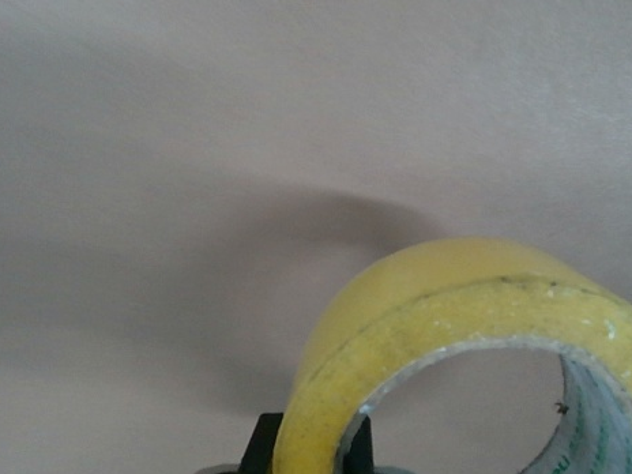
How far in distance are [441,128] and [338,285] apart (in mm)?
82

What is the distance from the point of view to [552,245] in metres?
0.236

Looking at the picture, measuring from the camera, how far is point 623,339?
4.57 inches

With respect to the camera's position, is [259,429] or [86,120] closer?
[259,429]

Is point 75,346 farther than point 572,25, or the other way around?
point 75,346

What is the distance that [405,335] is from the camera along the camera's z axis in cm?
12.0

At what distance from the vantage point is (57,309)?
24.4 centimetres

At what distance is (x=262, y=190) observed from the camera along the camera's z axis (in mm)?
230

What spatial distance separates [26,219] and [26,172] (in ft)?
0.068

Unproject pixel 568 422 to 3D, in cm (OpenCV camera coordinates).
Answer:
(8.6, 6.3, 17.2)

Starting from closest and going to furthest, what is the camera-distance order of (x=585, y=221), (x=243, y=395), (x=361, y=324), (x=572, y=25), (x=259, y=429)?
(x=361, y=324) → (x=259, y=429) → (x=572, y=25) → (x=585, y=221) → (x=243, y=395)

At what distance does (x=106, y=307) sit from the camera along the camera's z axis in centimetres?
24.4

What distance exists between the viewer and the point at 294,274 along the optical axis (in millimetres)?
239

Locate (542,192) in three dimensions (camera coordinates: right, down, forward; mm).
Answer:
(101, -20, 229)

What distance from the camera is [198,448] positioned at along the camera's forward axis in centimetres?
26.3

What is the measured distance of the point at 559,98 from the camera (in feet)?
0.718

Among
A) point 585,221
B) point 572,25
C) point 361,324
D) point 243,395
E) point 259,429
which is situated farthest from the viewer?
point 243,395

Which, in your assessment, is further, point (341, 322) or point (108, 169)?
point (108, 169)

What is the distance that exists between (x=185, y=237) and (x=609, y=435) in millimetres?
178

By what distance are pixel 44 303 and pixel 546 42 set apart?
0.244m

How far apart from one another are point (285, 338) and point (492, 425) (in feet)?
0.385

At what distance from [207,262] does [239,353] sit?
47 millimetres

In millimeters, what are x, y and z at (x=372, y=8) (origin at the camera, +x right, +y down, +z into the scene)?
(23, -89, 211)
